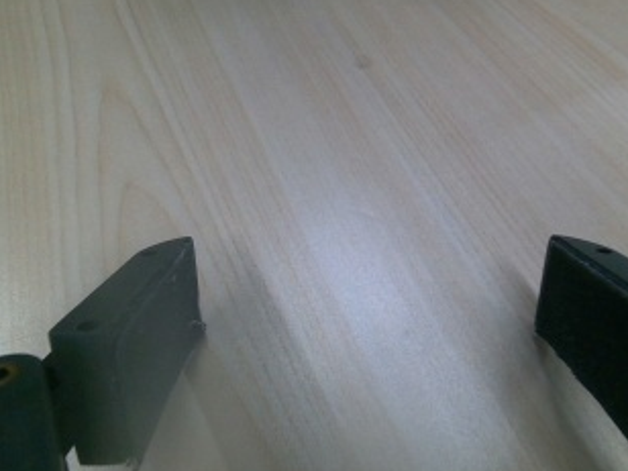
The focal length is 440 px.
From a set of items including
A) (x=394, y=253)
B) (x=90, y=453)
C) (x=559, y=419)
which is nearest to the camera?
(x=90, y=453)

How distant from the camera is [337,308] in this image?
104mm

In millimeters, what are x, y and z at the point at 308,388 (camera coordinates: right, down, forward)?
(-1, 33, 96)

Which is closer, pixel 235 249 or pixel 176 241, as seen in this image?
pixel 176 241

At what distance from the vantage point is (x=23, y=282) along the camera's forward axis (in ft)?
0.365

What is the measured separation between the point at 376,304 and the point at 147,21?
129 millimetres

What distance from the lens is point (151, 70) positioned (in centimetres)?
14.6

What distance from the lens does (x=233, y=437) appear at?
9.1 centimetres

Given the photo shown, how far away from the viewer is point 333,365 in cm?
9.8

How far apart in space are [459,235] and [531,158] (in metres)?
0.035

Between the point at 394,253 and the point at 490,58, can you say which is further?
the point at 490,58

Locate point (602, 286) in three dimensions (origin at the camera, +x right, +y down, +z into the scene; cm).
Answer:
(4.7, 0.8, 7.0)

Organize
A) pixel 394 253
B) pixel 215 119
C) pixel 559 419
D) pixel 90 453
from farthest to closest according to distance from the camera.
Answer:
pixel 215 119 > pixel 394 253 > pixel 559 419 > pixel 90 453

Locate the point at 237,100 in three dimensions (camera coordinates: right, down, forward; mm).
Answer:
(-23, -42, 138)

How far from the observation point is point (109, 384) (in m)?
0.063

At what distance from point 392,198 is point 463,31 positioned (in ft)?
0.246

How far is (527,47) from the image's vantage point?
5.72 inches

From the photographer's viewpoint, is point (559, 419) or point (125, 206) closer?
point (559, 419)

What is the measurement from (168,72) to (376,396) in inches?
4.63

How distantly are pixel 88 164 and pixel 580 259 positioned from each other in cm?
12.5

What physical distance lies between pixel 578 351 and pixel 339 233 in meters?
0.059

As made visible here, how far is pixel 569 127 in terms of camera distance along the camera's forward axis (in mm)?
128

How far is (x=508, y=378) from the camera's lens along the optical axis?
95 millimetres
